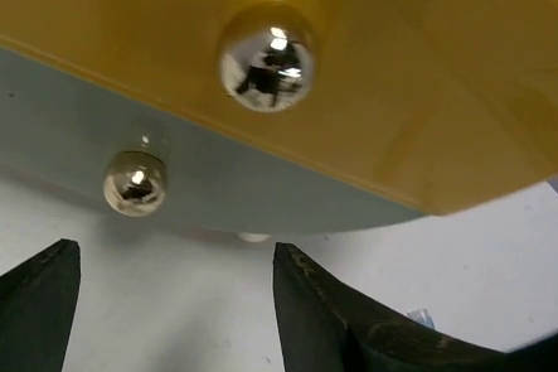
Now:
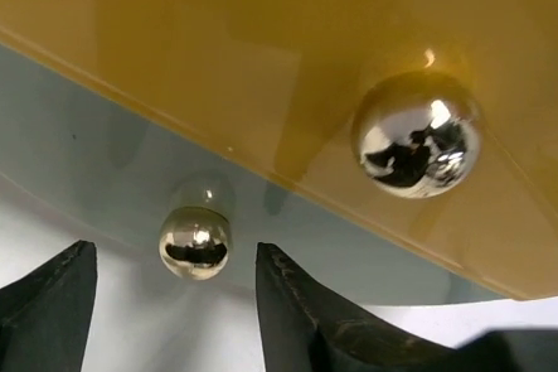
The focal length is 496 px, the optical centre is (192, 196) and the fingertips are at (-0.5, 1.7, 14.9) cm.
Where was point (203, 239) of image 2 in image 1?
[140, 179]
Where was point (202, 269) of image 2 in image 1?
[142, 205]
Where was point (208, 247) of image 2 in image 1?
[145, 186]
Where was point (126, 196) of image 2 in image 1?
[69, 147]
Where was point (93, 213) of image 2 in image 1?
[48, 167]
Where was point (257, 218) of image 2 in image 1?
[190, 159]
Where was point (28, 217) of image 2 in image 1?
out of view
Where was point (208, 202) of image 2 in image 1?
[145, 147]
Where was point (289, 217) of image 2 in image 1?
[212, 155]
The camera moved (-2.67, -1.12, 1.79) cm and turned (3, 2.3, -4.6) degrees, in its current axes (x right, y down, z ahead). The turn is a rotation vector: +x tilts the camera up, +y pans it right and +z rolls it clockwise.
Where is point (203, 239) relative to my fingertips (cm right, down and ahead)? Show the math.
In image 1: (140, 179)
Lens distortion: small
Corrected for the turn = (140, 179) rotated by (-3, -2.3, 4.6) degrees = (120, 200)
Shift in x = 120 - 203 = -83 px
Pixels from centre = 120 - 192 = -72 px
Depth = (focal length * move right - pixels from centre * move ahead) / shift = (496 * (-2.67) - (-72) * 1.79) / (-83) = (-1324.32 - (-128.88)) / (-83) = -1195.44 / (-83) = 14.4 cm
Right of the camera = (x - centre x) * depth / focal length = (203 - 192) * 14.4 / 496 = 0.3 cm
Down from the camera = (y - centre y) * depth / focal length = (239 - 196) * 14.4 / 496 = 1.2 cm
Offset = (right, down, depth) - fingertips = (0.3, 1.2, 14.4) - (-0.5, 1.7, 14.9) = (0.8, -0.5, -0.5) cm
Would the fingertips close on that exact spot? yes
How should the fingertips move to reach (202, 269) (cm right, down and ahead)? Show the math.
In image 1: (142, 205)
Lens distortion: small
Corrected for the turn = (142, 205) rotated by (-3, -2.3, 4.6) degrees = (120, 226)
Shift in x = 120 - 202 = -82 px
Pixels from centre = 120 - 192 = -72 px
Depth = (focal length * move right - pixels from centre * move ahead) / shift = (496 * (-2.67) - (-72) * 1.79) / (-82) = (-1324.32 - (-128.88)) / (-82) = -1195.44 / (-82) = 14.6 cm
Right of the camera = (x - centre x) * depth / focal length = (202 - 192) * 14.6 / 496 = 0.3 cm
Down from the camera = (y - centre y) * depth / focal length = (269 - 196) * 14.6 / 496 = 2.1 cm
Offset = (right, down, depth) - fingertips = (0.3, 2.1, 14.6) - (-0.5, 1.7, 14.9) = (0.8, 0.4, -0.3) cm
Would the fingertips close on that exact spot? yes
